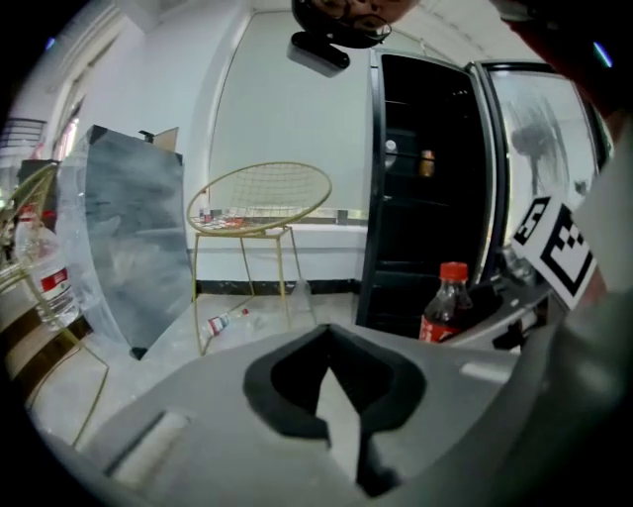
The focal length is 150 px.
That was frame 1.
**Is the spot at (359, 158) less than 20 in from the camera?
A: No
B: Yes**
A

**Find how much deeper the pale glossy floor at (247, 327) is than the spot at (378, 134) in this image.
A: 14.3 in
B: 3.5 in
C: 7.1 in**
C

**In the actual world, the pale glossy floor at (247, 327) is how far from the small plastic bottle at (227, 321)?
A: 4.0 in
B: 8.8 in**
A

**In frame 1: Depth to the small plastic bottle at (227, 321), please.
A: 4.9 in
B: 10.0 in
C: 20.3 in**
C

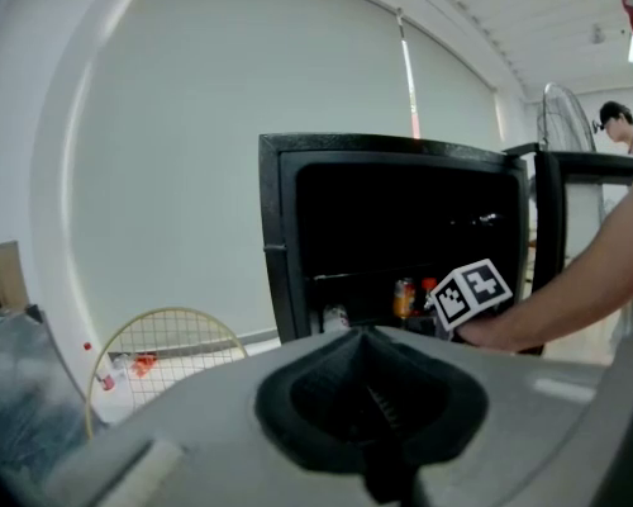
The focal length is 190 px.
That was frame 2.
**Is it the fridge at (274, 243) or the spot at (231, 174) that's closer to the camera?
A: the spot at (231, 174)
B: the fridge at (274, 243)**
B

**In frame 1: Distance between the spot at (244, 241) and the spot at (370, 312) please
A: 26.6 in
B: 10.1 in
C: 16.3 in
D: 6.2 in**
A

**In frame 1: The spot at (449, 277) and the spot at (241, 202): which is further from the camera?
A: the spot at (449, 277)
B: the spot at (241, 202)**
B

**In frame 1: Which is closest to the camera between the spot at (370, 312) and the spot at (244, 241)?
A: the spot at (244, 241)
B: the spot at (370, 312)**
B

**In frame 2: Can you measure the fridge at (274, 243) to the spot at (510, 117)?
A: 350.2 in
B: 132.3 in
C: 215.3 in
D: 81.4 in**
B

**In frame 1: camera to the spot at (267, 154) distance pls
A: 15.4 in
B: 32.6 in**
B

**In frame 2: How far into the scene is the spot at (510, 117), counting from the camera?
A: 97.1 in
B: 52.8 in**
B

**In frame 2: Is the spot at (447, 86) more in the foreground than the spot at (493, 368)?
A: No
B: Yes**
A

